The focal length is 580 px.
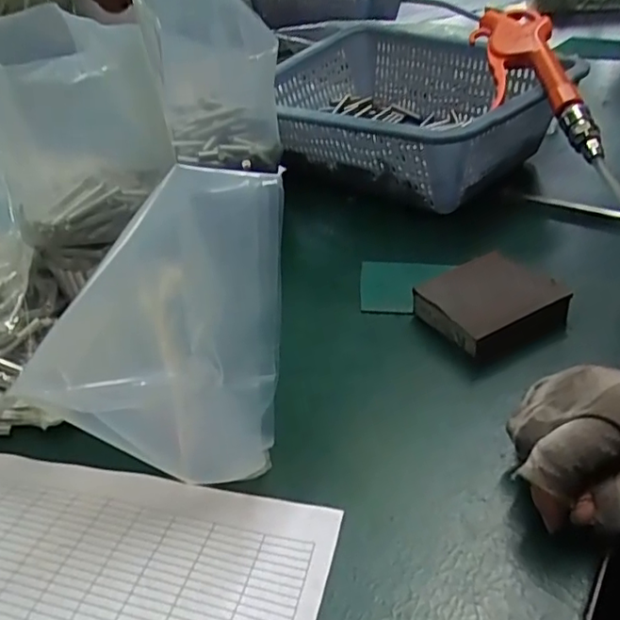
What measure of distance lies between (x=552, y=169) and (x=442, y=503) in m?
0.466

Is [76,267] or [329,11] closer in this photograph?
[76,267]

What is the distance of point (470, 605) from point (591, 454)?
8.5 cm

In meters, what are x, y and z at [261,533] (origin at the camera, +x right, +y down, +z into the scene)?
(-0.025, 0.116, 0.301)

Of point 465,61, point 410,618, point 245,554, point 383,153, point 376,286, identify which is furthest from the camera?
point 465,61

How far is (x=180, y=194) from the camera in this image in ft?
0.844

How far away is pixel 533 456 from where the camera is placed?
26.6 cm

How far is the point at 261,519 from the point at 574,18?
49.60 inches

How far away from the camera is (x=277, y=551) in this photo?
0.291 m

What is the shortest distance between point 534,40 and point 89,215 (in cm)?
41.5

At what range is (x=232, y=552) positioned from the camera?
0.958 feet

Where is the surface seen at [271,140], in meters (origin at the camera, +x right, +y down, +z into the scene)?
(-0.036, -0.160, 0.547)

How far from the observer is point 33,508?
0.320 m

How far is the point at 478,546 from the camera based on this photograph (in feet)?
0.907

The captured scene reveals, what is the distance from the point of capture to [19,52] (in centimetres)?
42.9

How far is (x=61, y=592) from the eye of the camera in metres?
0.276

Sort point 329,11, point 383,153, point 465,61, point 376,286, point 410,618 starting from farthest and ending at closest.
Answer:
point 329,11, point 465,61, point 383,153, point 376,286, point 410,618

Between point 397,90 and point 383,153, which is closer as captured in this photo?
point 383,153

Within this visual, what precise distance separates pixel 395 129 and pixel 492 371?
0.223 m

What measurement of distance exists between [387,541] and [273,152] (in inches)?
14.89

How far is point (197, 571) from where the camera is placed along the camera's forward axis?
0.927 ft

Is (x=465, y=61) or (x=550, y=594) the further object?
(x=465, y=61)

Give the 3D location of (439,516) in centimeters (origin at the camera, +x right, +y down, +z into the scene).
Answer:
(6.5, 10.4, 29.1)
